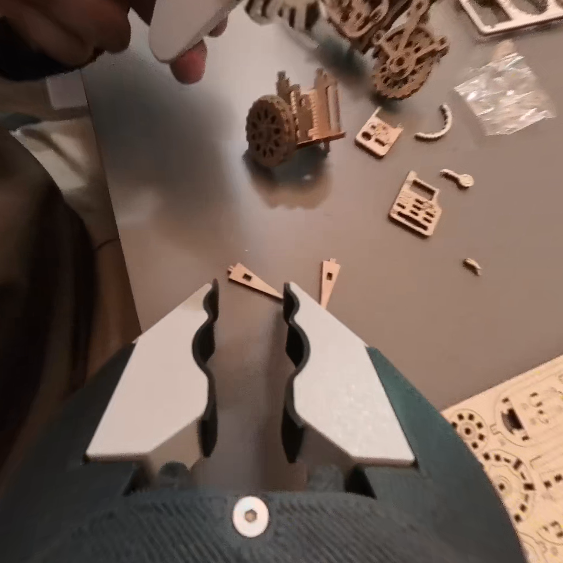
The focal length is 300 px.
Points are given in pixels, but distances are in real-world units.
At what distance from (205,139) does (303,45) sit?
10.5 cm

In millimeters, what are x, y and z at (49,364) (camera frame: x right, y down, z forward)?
(-127, 46, 146)

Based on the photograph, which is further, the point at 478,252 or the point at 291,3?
the point at 478,252

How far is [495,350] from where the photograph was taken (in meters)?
0.18

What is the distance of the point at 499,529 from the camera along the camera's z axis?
52 mm

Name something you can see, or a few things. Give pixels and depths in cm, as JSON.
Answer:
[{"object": "punched sheet", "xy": [512, 474], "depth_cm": 15.5}, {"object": "larger model", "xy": [378, 20], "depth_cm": 20.3}, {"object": "wheeled sub-assembly", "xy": [293, 124], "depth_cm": 16.6}]

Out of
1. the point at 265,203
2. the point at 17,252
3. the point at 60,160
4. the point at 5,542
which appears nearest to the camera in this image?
the point at 5,542

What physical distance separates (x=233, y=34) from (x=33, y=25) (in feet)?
0.43

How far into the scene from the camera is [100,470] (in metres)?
0.05

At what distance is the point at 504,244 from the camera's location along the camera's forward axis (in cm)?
20.6

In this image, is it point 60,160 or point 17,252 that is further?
point 60,160

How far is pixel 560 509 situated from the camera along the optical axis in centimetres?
15.4

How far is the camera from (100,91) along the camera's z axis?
0.610 ft

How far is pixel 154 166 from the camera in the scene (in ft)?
0.58

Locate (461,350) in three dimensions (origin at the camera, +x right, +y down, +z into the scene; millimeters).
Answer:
(99, 41, 177)

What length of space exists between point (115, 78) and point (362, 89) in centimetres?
16.2

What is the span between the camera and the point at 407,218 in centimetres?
19.8

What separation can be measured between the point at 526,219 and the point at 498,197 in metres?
0.02
